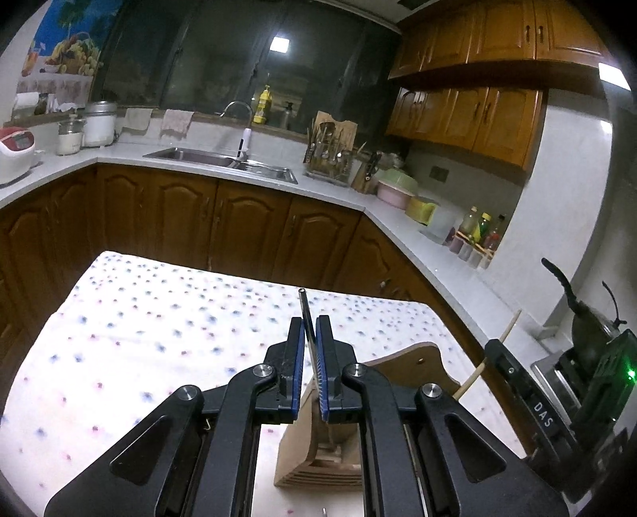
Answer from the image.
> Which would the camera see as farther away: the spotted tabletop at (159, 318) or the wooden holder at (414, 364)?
spotted tabletop
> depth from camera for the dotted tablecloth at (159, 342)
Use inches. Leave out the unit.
11.0
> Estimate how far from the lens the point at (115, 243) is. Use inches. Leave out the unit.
41.8
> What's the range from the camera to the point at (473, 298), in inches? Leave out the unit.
23.7
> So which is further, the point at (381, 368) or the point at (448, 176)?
point at (448, 176)
